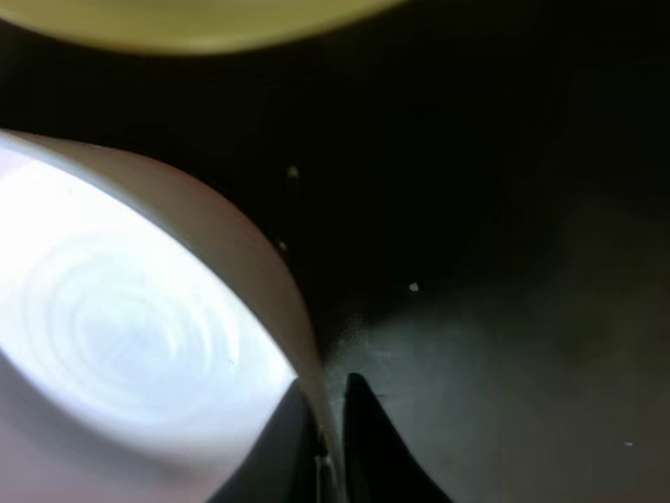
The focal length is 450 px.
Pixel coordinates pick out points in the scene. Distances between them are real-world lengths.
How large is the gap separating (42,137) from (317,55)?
0.228 feet

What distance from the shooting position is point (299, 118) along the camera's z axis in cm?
9.7

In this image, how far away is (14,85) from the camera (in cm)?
10.2

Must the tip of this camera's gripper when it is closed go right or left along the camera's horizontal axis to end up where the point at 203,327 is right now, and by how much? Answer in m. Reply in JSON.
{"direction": "left", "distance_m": 0.030}

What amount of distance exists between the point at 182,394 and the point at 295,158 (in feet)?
0.233

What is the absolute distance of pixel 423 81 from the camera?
92mm

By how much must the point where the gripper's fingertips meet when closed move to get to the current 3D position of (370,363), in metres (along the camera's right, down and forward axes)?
(0.012, -0.006, 0.021)

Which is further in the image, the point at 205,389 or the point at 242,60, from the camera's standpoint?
the point at 205,389

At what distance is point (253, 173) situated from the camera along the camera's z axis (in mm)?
103

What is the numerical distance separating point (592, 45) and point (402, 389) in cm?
8.6

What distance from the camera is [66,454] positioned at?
127 millimetres

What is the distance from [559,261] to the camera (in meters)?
0.101

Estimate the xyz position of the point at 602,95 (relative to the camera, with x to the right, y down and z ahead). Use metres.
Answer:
(0.052, -0.030, 0.089)

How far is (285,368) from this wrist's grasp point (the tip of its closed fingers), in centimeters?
2.1

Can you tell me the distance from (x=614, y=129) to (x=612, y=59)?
0.013 m

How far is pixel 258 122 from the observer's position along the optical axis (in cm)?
9.9

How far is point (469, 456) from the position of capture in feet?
0.399

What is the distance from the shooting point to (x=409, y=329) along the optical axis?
111mm

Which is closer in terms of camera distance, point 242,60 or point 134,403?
point 242,60

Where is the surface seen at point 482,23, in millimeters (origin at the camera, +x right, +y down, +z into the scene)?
(28, -44, 87)

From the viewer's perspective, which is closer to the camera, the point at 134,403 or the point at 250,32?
the point at 250,32

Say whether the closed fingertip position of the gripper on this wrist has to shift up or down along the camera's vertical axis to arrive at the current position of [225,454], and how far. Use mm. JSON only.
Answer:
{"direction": "down", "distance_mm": 23}

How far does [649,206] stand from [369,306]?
0.207 feet

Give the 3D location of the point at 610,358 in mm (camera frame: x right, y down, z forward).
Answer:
(64, 25, 107)

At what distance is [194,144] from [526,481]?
4.77 inches
